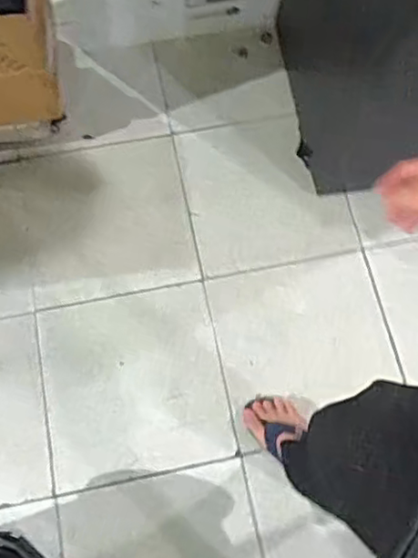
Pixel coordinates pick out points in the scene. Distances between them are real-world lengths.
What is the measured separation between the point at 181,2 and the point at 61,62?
0.35m

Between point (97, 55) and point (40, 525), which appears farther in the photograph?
point (97, 55)

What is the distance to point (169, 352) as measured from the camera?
150.6 cm

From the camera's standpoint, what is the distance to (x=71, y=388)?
147.7 cm

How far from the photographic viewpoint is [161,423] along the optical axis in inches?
57.55

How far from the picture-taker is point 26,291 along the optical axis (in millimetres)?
1516

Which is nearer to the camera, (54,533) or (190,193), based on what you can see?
(54,533)

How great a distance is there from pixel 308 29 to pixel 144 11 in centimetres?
44.5

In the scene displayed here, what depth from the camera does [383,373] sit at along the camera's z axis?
5.062 ft

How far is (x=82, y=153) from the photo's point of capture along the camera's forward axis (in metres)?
1.61

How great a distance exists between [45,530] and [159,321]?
49.8 centimetres

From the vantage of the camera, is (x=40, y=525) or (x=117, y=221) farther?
(x=117, y=221)

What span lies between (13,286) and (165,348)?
393 mm

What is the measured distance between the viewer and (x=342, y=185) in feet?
5.45

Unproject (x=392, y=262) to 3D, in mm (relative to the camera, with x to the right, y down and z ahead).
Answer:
(456, -46, 1602)

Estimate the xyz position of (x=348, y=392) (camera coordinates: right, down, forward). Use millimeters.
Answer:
(322, 258, 1518)

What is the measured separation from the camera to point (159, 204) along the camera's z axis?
160.3 cm

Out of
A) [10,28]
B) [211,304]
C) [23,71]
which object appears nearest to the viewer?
[10,28]

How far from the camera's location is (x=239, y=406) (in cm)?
147.9

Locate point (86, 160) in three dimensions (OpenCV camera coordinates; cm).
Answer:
(-31.6, -30.7, 161.1)

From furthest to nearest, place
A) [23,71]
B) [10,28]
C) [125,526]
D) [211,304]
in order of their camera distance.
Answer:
[211,304], [125,526], [23,71], [10,28]

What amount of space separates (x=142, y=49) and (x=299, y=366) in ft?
3.08

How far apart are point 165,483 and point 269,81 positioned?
3.514ft
